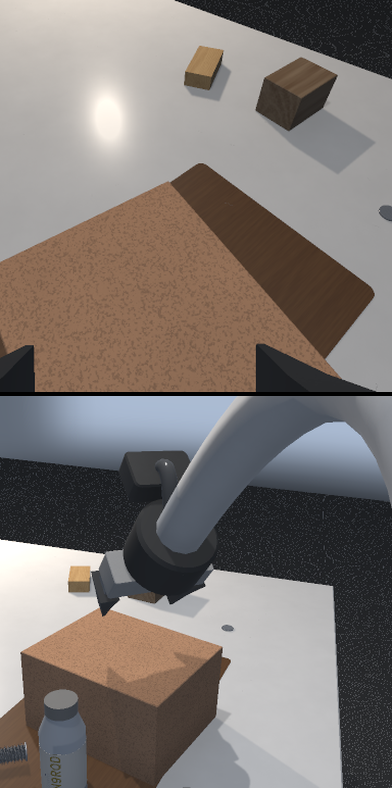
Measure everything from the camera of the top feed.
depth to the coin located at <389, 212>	39.3 centimeters
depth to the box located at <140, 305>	20.1 centimeters
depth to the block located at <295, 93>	43.0 centimeters
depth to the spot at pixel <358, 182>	41.9 centimeters
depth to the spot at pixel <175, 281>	21.3 centimeters
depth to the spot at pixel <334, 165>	43.2 centimeters
